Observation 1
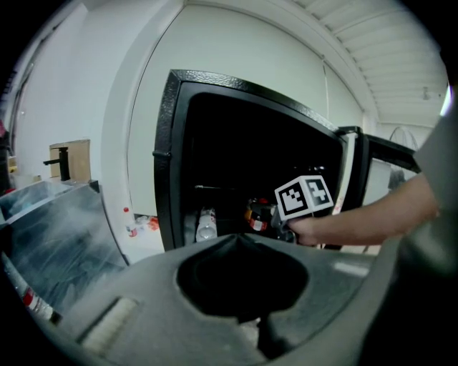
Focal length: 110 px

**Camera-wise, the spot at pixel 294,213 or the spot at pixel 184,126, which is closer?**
the spot at pixel 184,126

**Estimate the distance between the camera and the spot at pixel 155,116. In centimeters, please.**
about 51.9cm

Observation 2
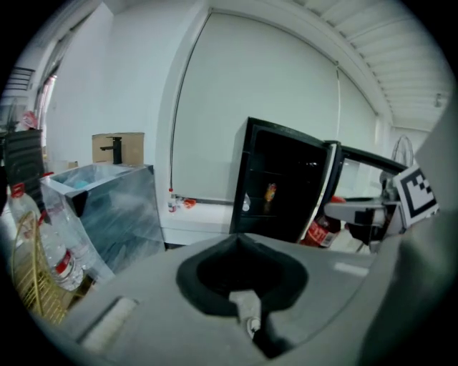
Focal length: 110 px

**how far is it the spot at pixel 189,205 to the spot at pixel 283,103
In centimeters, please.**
about 129.1cm

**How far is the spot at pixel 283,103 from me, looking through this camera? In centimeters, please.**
about 80.2cm

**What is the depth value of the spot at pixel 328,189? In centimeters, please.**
about 35.3cm

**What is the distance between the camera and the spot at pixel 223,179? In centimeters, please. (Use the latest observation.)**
about 96.5cm

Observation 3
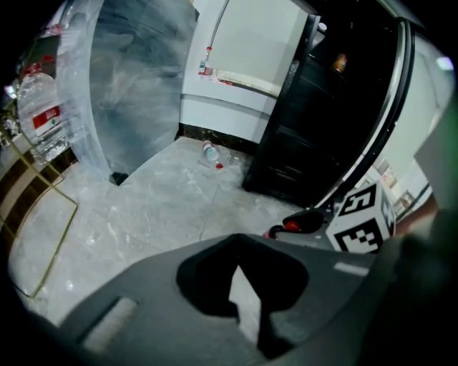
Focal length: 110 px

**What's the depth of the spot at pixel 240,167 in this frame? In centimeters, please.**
about 60.7cm

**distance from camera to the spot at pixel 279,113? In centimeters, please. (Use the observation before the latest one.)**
about 83.0cm

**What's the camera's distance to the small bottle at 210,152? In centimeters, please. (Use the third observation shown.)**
about 56.2cm

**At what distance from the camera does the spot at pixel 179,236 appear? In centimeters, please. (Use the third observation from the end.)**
about 16.2cm

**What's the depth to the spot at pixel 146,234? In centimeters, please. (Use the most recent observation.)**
about 23.8cm

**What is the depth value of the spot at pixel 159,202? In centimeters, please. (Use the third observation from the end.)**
about 13.4cm

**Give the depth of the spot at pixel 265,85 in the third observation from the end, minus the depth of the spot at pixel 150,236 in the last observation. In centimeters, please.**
39.6cm

